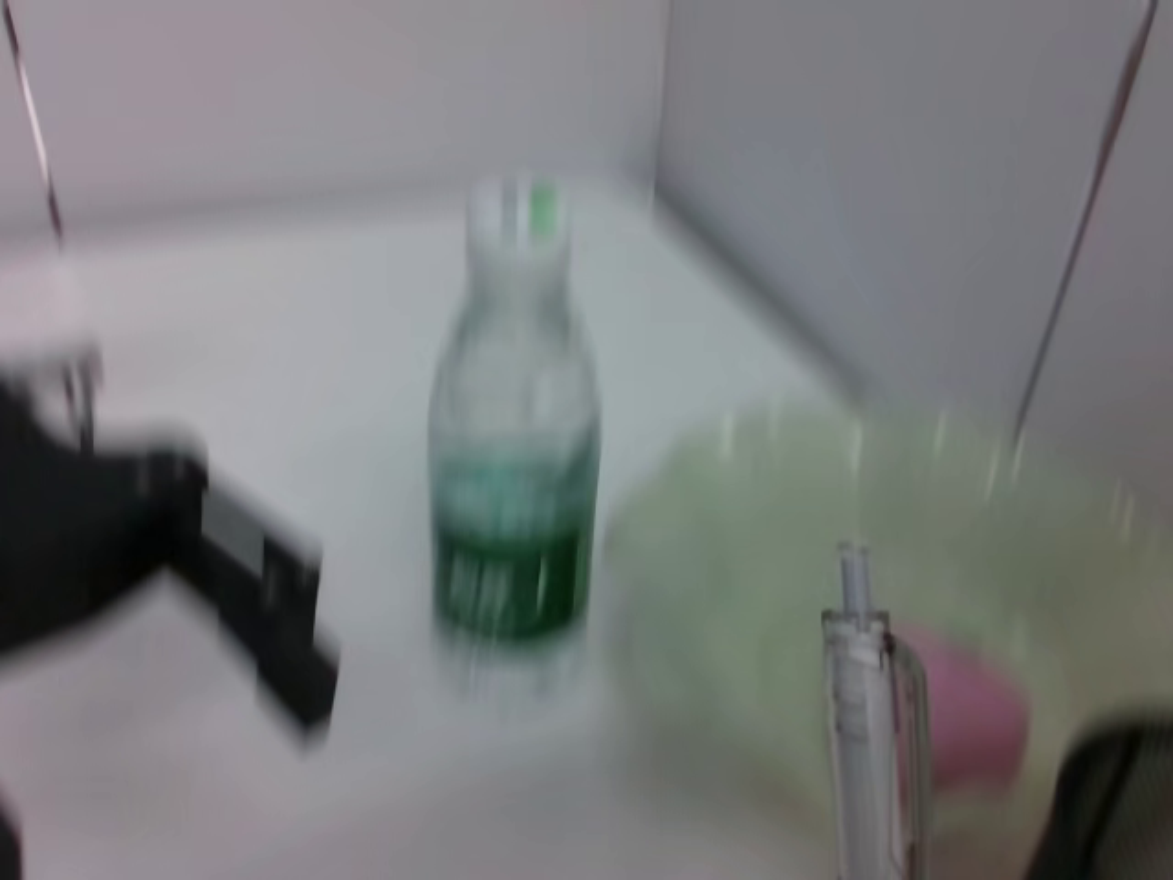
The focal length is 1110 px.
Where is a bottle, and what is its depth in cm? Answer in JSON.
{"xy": [515, 450], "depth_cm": 35.6}
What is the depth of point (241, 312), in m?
0.61
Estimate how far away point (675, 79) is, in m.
0.76
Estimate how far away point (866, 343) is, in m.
0.59
